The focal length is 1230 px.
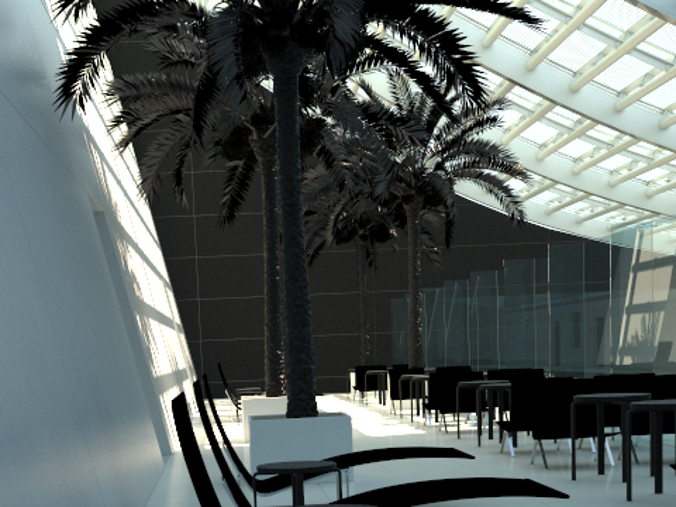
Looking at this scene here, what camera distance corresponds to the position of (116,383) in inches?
441

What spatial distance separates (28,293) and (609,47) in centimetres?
1786

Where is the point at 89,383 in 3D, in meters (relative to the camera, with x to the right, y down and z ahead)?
(-1.86, 0.95, 9.12)

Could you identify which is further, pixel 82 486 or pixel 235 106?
pixel 235 106

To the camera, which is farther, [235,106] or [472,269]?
[472,269]

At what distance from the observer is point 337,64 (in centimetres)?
1100

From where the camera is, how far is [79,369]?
346 inches

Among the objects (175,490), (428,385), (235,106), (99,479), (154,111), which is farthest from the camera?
(428,385)

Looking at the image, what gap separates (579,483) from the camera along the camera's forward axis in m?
11.0

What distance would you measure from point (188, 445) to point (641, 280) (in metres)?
11.8

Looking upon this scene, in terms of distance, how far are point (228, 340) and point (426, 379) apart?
55.1 feet

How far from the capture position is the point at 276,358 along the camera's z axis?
18.2 metres

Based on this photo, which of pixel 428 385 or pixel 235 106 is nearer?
pixel 235 106

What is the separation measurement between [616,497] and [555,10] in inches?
548

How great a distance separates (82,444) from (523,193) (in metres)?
30.9

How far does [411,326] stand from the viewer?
2599 centimetres

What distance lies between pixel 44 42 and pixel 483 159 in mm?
12600

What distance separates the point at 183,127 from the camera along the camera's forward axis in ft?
59.6

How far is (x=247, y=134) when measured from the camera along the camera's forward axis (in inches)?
709

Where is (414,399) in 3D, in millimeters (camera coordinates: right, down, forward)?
(1500, 2805, 23931)

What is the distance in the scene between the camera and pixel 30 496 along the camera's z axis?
5.52 m

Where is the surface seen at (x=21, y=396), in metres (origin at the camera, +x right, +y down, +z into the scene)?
(-1.59, 0.70, 6.10)

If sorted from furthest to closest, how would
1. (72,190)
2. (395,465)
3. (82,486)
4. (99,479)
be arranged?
(395,465)
(72,190)
(99,479)
(82,486)
